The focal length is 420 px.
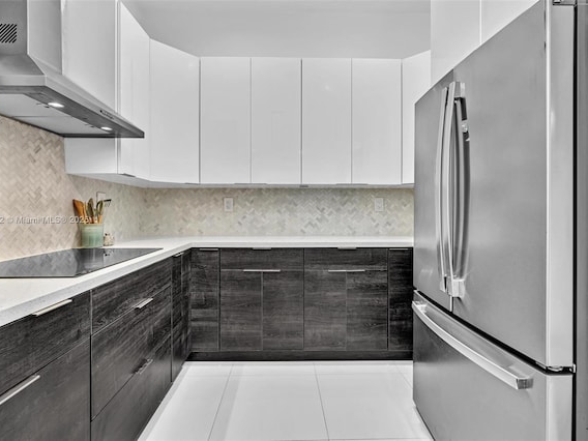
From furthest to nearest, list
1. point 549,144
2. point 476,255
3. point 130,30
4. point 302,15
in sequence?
point 302,15 > point 130,30 > point 476,255 > point 549,144

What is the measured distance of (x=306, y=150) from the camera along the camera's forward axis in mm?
3182

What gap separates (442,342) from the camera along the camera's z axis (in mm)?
1708

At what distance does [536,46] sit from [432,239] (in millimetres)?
853

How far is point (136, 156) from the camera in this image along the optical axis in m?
2.62

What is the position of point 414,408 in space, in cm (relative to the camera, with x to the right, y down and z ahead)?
(65, 102, 227)

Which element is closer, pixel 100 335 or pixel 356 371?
pixel 100 335

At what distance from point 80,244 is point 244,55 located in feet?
6.46

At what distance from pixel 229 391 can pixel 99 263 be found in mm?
1176

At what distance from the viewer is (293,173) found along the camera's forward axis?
125 inches

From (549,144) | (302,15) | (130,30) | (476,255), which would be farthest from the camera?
(302,15)

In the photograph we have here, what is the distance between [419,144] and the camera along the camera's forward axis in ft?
6.43

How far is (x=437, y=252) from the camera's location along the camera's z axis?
5.38ft

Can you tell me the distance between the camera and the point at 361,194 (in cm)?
359

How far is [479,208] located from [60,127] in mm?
2039

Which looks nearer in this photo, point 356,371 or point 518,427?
point 518,427

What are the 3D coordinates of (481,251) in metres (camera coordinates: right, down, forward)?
(0.59, 0.10, 1.32)

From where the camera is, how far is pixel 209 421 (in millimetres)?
2115

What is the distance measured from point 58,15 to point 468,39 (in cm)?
168

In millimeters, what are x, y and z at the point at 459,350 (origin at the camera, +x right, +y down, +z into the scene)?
(563, 443, 1434)

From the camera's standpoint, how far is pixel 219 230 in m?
3.54

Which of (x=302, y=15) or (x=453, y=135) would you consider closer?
(x=453, y=135)

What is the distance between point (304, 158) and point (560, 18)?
2.23 metres
